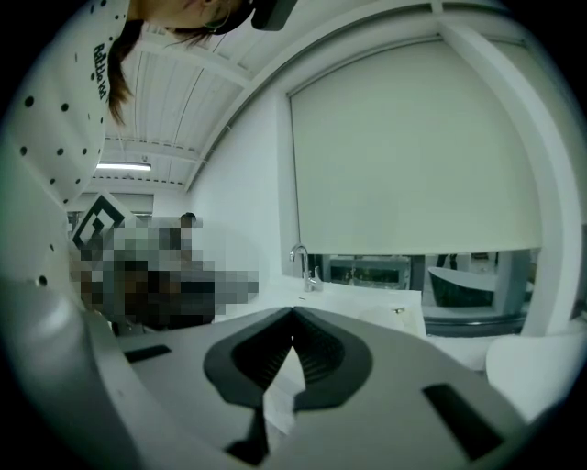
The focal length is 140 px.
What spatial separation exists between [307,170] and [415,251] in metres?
0.867

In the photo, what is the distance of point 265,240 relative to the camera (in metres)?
1.018

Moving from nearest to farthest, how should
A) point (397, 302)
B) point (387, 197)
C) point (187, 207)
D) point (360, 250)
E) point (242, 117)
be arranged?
1. point (397, 302)
2. point (387, 197)
3. point (360, 250)
4. point (242, 117)
5. point (187, 207)

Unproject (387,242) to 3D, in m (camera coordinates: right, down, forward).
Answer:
(0.497, 0.036, 0.660)

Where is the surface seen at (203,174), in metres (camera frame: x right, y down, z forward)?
(-1.790, -1.195, 2.271)

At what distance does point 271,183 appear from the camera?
96.7 centimetres

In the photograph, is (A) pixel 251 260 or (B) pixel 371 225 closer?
(B) pixel 371 225

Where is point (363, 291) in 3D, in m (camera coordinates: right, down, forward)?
(0.311, 0.251, 0.564)

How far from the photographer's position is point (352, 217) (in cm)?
78.0

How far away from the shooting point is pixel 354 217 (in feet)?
2.539

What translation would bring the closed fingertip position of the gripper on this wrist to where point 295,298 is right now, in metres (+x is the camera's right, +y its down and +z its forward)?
(0.011, 0.268, 0.562)

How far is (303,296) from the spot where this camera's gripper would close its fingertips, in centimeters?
61.7

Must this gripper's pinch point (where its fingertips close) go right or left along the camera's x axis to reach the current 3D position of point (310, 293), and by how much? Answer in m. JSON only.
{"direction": "right", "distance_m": 0.087}

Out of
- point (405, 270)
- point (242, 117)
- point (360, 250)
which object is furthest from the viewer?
point (242, 117)

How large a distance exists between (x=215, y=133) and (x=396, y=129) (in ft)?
7.194

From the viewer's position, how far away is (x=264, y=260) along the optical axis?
3.386 ft

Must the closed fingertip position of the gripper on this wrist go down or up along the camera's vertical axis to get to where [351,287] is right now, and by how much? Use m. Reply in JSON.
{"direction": "down", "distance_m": 0.196}

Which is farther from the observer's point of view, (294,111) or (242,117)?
(242,117)

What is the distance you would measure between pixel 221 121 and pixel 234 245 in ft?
5.433

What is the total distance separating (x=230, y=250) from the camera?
142.2 cm

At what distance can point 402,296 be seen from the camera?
17.49 inches

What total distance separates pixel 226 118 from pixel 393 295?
2.362m

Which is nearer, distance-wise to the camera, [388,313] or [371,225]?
[388,313]

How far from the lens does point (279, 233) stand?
0.926 metres

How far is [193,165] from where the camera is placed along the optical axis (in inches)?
92.94

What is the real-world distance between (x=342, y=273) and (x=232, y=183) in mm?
1536

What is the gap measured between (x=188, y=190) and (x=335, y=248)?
161.97 inches
